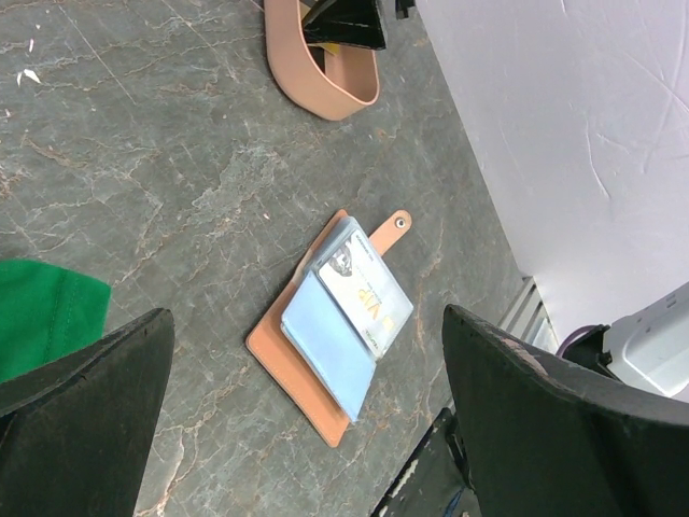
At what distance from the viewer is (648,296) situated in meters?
0.685

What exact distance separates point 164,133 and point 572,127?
22.82 inches

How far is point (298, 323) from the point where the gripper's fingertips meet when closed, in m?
0.152

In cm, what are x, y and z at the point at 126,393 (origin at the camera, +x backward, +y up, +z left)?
(-10.6, -3.2, 5.2)

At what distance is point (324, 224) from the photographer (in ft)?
1.238

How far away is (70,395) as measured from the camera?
8.1 centimetres

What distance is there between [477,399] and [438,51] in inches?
27.37

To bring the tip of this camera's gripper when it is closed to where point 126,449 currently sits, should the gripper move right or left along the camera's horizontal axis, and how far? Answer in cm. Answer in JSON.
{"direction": "left", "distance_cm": 3.9}

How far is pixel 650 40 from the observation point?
58.9 cm

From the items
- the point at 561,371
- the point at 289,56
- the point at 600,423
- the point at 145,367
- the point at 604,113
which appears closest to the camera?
the point at 600,423

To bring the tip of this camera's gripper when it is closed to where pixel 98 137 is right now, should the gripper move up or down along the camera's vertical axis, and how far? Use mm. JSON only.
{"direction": "up", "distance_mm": 84}

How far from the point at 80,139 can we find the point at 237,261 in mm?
113

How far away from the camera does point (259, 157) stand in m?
0.337

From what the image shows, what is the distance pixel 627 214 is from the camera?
663mm

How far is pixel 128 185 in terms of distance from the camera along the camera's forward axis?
0.248 m

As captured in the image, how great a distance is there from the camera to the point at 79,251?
21.9 cm

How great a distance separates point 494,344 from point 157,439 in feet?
0.612

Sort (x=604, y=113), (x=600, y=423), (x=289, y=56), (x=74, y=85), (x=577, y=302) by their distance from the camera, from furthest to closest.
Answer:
(x=577, y=302), (x=604, y=113), (x=289, y=56), (x=74, y=85), (x=600, y=423)

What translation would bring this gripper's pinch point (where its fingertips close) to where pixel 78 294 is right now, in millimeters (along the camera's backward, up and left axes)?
(-51, 3, 107)

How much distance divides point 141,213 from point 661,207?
2.162 feet

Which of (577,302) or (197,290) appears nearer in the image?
(197,290)

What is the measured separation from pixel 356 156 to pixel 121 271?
0.265 metres

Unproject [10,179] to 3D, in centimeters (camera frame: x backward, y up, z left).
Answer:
(-20.2, 3.6, 15.4)

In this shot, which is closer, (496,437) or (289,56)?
(496,437)

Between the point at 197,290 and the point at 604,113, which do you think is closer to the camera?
the point at 197,290

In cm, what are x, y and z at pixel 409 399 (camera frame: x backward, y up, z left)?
(-40.6, -12.2, -5.5)

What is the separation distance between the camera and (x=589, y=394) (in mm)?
81
